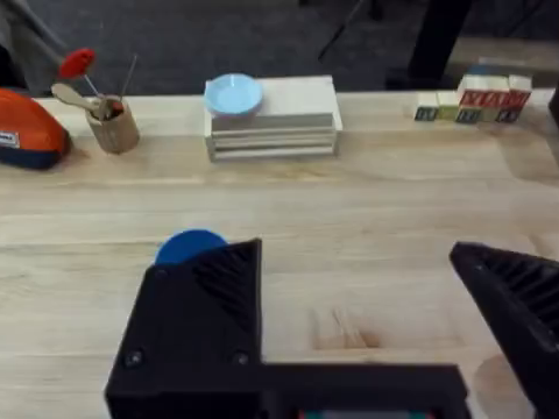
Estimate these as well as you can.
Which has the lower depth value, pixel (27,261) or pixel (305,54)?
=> The nearer one is pixel (27,261).
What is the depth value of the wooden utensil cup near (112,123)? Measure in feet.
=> The depth is 1.9 feet.
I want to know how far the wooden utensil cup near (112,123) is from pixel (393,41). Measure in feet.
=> I'd say 6.5 feet.
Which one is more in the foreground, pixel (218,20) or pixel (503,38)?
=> Looks like pixel (503,38).
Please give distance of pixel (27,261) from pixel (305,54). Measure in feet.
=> Around 6.2 feet, point to point.
